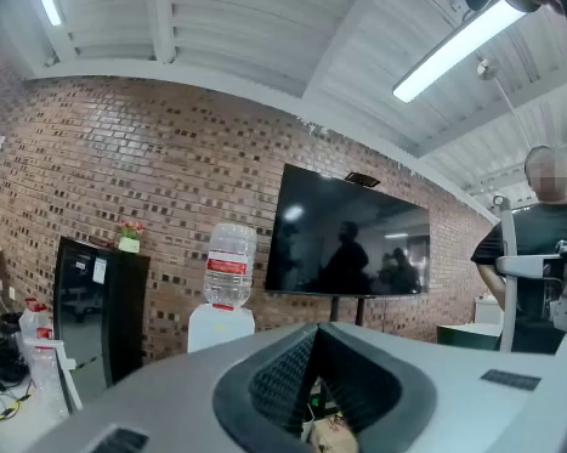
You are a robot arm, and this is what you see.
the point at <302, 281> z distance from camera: 0.97 meters
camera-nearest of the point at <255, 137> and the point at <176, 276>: the point at <176, 276>
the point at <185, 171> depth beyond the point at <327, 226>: 0.25 meters
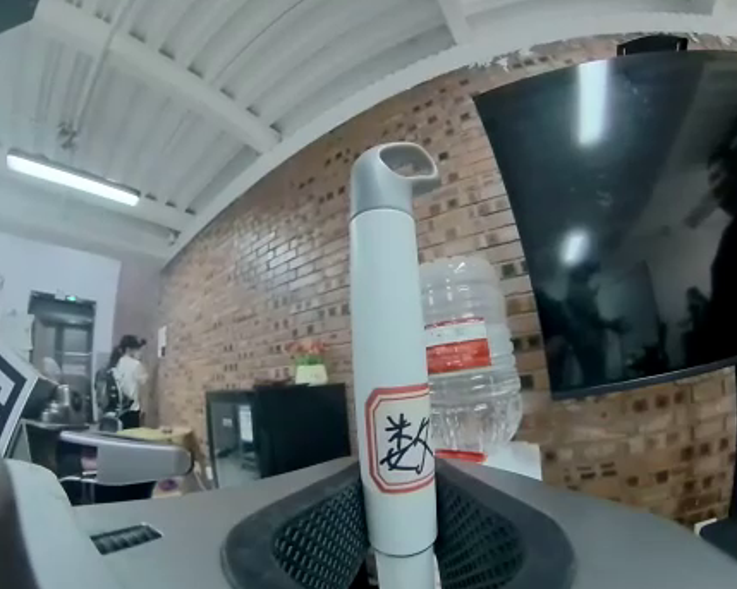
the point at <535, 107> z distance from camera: 0.46 meters
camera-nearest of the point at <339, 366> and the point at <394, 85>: the point at <339, 366>
